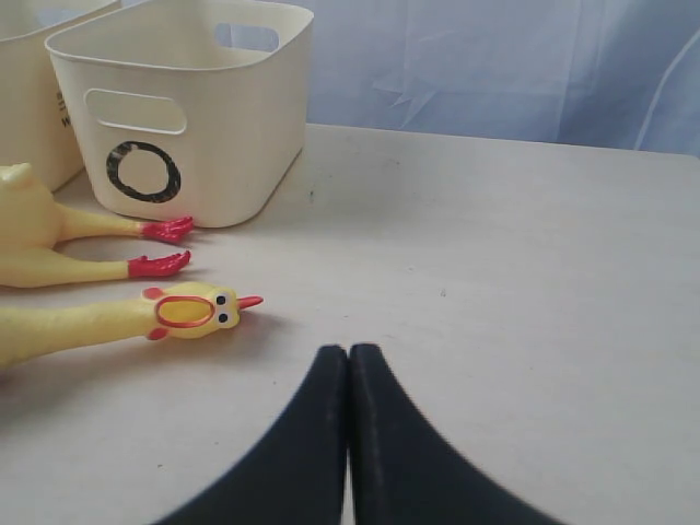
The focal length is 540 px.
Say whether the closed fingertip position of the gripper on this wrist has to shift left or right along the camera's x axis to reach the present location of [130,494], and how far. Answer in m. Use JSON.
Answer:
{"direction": "left", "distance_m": 0.109}

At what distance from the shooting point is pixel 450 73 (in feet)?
2.417

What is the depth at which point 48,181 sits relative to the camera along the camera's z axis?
506mm

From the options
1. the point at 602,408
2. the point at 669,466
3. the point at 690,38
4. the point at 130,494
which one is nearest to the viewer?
the point at 130,494

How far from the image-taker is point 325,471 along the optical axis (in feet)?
0.231

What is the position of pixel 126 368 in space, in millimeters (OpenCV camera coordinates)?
(-139, 81, 341)

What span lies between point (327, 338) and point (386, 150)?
31.2 cm

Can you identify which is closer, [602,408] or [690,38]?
[602,408]

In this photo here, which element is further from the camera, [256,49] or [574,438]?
[256,49]

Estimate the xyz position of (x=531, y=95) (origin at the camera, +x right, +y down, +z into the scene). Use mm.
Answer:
(248, -194, 735)

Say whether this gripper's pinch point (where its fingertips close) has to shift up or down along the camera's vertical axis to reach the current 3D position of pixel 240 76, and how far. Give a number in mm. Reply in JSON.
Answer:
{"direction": "up", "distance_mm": 152}

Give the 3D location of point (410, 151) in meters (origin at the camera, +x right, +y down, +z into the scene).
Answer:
(0.073, -0.101, 0.626)

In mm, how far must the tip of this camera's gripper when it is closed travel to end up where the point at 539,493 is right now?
219

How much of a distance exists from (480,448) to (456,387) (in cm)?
4.3

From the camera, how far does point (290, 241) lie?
0.467 meters

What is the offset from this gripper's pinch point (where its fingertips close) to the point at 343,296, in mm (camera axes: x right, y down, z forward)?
(-2, 12, 287)

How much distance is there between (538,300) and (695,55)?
18.68 inches

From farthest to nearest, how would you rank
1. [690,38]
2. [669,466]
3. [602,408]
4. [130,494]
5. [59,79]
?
[690,38], [59,79], [602,408], [669,466], [130,494]

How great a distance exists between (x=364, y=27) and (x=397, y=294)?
1.474 feet

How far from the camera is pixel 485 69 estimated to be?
72.6 centimetres

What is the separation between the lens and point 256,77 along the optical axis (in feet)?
1.353

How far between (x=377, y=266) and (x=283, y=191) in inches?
5.74

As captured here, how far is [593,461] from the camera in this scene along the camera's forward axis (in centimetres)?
30.2

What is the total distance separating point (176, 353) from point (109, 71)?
208mm

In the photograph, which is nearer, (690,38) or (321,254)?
(321,254)

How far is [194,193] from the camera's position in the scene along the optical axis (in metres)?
0.452

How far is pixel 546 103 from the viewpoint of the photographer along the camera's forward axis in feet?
2.417
